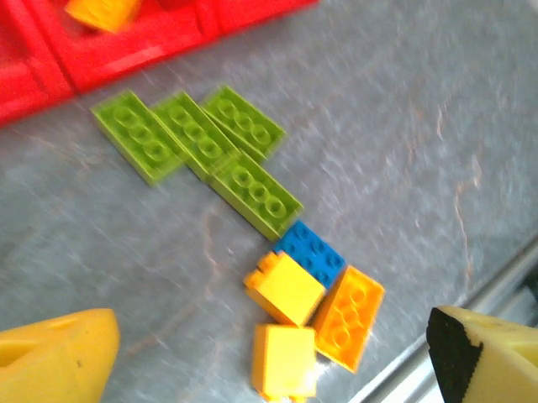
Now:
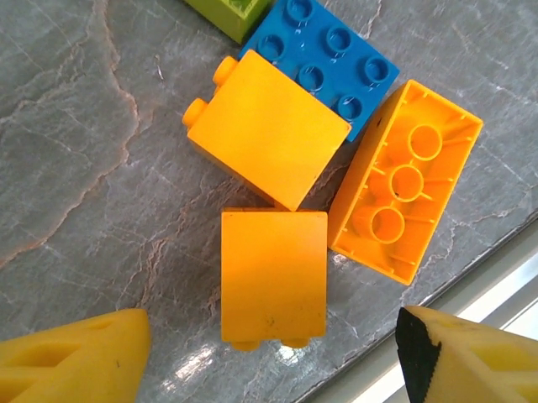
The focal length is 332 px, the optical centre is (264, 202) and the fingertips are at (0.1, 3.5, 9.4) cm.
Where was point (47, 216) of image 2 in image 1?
[163, 323]
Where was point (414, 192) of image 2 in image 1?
[354, 322]
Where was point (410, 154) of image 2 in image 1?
[352, 302]
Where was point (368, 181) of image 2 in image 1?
[332, 315]
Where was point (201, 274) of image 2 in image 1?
[241, 364]
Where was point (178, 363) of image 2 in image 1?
out of view
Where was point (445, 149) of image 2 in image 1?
[368, 300]
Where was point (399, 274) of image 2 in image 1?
[349, 366]
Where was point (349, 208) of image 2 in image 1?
[323, 328]
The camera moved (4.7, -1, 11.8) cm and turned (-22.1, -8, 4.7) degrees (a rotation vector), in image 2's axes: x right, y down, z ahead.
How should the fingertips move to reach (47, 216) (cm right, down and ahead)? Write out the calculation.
In image 1: (163, 323)
Lens distortion: small
With the camera's turn undone = (163, 323) rotated by (22.1, 8, -4.7) degrees = (221, 194)
Parallax in x = 221 − 47 = 174 px
Pixels from centre = 221 − 264 = -43 px
Depth = (focal length × move right − pixels from centre × move ahead) / parallax = (332 × 4.7 − (-43) × 11.8) / 174 = (1560.4 − (-507.4)) / 174 = 2067.8 / 174 = 11.9 cm
Right of the camera = (x − centre x) × depth / focal length = (47 − 264) × 11.9 / 332 = -7.8 cm
Down from the camera = (y − centre y) × depth / focal length = (216 − 202) × 11.9 / 332 = 0.5 cm
From the fingertips = (right, down, depth) − fingertips = (-7.8, 0.5, 11.9) − (0.1, 3.5, 9.4) = (-7.9, -3.0, 2.5) cm
Would the fingertips close on that exact spot? no
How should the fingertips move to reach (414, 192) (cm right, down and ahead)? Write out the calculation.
In image 1: (354, 322)
Lens distortion: small, but the parallax is too slight for a reliable depth
Depth by eye ≈ 11.5 cm
Right of the camera = (x − centre x) × depth / focal length = (414 − 264) × 11.5 / 332 = 5.2 cm
Down from the camera = (y − centre y) × depth / focal length = (192 − 202) × 11.5 / 332 = -0.3 cm
From the fingertips = (right, down, depth) − fingertips = (5.2, -0.3, 11.5) − (0.1, 3.5, 9.4) = (5.1, -3.8, 2.1) cm
Would the fingertips close on that exact spot? no
